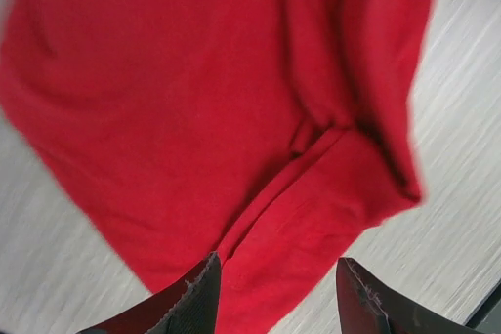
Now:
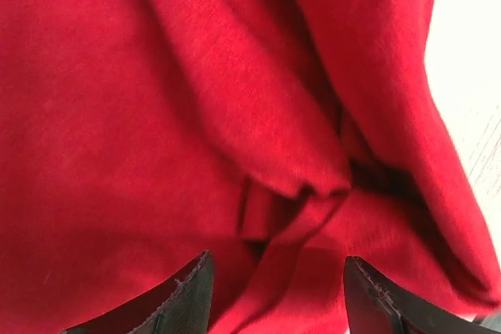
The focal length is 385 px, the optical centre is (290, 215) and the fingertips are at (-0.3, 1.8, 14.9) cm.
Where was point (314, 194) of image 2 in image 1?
[333, 126]
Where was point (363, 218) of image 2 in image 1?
[357, 143]
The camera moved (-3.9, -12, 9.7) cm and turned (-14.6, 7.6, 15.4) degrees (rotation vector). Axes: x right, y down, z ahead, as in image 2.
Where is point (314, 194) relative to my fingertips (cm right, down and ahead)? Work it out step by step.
In image 1: (333, 126)
Lens distortion: small
With the camera's turn undone = (333, 126) rotated by (14.6, -7.6, -15.4) degrees = (242, 13)
Disparity in y = 13 - 194 = -181 px
Pixels from centre = 13 - 215 = -202 px
Depth = (focal length * move down - pixels from centre * move ahead) / disparity = (385 * (-12) - (-202) * 9.7) / (-181) = (-4620 - (-1959.4)) / (-181) = -2660.6 / (-181) = 14.7 cm
Right of the camera = (x - centre x) * depth / focal length = (314 - 290) * 14.7 / 385 = 0.9 cm
Down from the camera = (y - centre y) * depth / focal length = (194 - 215) * 14.7 / 385 = -0.8 cm
From the fingertips = (right, down, depth) - fingertips = (0.9, -0.8, 14.7) - (-0.3, 1.8, 14.9) = (1.2, -2.6, -0.2) cm
Between the fingers? no
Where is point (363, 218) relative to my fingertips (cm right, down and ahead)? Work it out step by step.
In image 1: (357, 143)
Lens distortion: small
With the camera's turn undone = (357, 143) rotated by (14.6, -7.6, -15.4) degrees = (272, 26)
Disparity in y = 26 - 218 = -192 px
Pixels from centre = 26 - 215 = -189 px
Depth = (focal length * move down - pixels from centre * move ahead) / disparity = (385 * (-12) - (-189) * 9.7) / (-192) = (-4620 - (-1833.3)) / (-192) = -2786.7 / (-192) = 14.5 cm
Right of the camera = (x - centre x) * depth / focal length = (363 - 290) * 14.5 / 385 = 2.7 cm
Down from the camera = (y - centre y) * depth / focal length = (218 - 215) * 14.5 / 385 = 0.1 cm
From the fingertips = (right, down, depth) - fingertips = (2.7, 0.1, 14.5) - (-0.3, 1.8, 14.9) = (3.0, -1.7, -0.4) cm
Between the fingers? maybe
